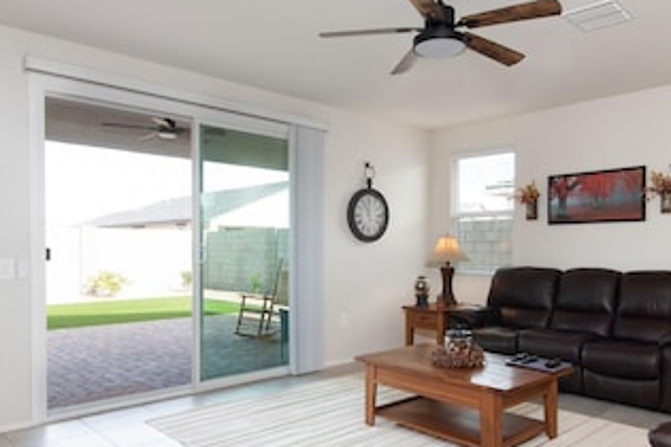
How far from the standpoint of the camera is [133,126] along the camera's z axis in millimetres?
5994

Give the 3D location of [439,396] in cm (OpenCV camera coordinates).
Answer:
(63, 103, 314)

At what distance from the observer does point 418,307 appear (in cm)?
560

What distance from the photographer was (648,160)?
15.1ft

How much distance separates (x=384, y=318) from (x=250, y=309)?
5.19 feet

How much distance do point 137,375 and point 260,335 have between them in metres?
1.13

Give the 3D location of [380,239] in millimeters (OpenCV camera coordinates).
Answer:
(514, 191, 5905)

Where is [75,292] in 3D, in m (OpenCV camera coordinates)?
(-4.57, 1.29, 10.25)

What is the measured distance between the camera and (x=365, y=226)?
5.77 metres

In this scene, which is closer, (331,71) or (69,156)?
(331,71)

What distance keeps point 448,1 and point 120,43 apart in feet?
7.48

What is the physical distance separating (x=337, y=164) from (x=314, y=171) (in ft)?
1.24

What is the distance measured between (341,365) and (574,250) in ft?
8.29

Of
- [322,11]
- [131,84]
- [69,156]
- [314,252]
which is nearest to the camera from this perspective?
[322,11]

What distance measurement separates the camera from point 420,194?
6358mm

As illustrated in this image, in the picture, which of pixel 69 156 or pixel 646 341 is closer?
pixel 646 341

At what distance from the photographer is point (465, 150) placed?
6.10 metres

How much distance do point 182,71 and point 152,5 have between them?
118cm

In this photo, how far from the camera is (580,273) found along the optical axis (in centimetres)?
472

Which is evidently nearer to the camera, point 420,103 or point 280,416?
point 280,416

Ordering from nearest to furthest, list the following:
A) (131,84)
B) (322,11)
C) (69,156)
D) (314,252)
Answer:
(322,11)
(131,84)
(314,252)
(69,156)

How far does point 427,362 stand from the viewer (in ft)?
11.5

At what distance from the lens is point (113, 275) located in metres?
10.6
